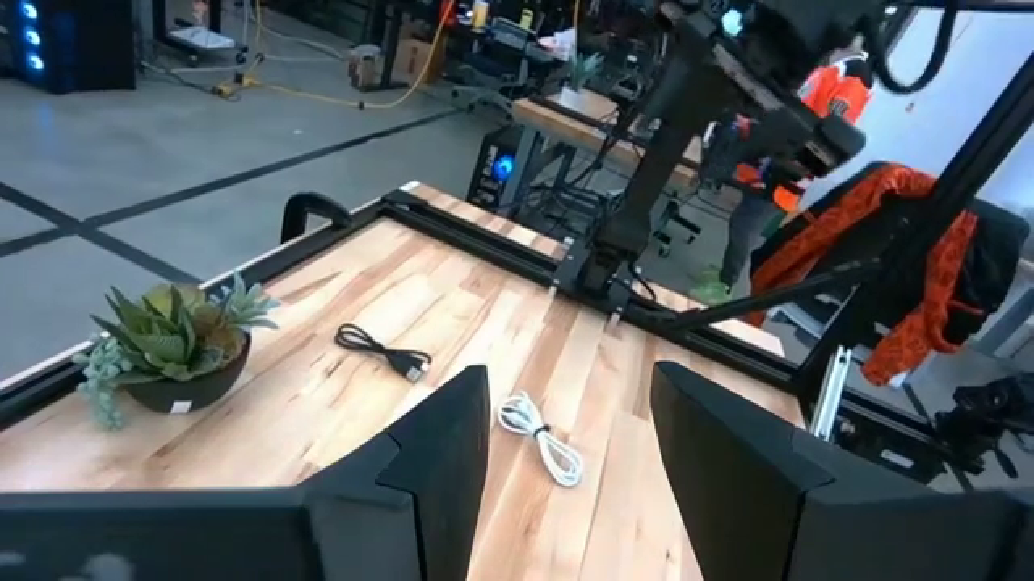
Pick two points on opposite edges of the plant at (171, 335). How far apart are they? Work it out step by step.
Real size: about 7.6 cm
Edge pixels: (147, 293), (195, 377)
Size in pixels = sqrt((195 - 147)^2 + (377 - 293)^2) = 97 px
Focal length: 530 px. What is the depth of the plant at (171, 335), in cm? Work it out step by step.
Depth = focal length * real size / size in pixels = 530 * 7.6 / 97 = 41.5 cm
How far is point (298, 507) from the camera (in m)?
0.04
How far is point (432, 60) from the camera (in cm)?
455.6
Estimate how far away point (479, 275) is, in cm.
80.3
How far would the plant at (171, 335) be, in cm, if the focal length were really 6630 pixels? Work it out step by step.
Depth = focal length * real size / size in pixels = 6630 * 7.6 / 97 = 519.5 cm
